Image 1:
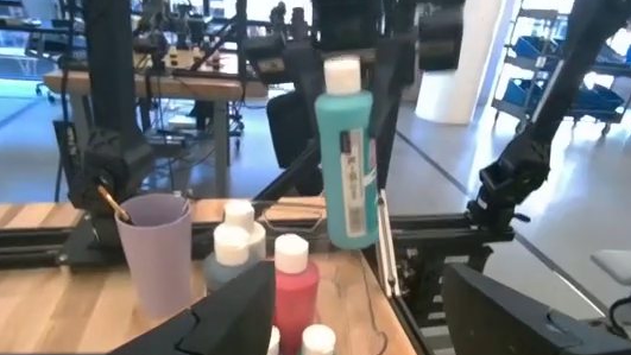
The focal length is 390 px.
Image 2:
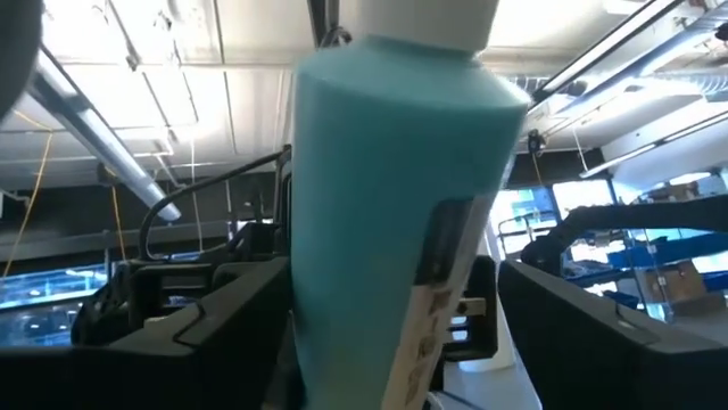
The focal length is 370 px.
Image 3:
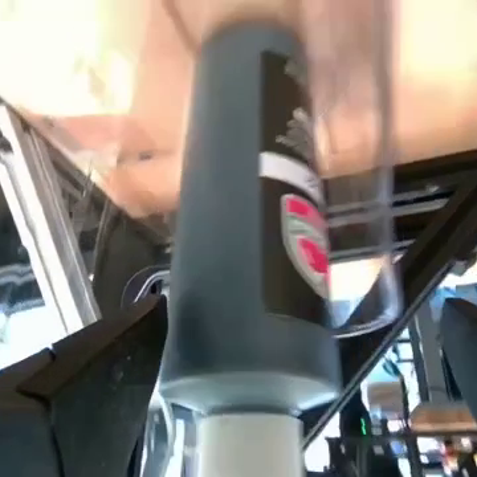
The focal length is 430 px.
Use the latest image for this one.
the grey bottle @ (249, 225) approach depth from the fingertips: 1.8 centimetres
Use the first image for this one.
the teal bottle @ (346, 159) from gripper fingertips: 19.7 centimetres
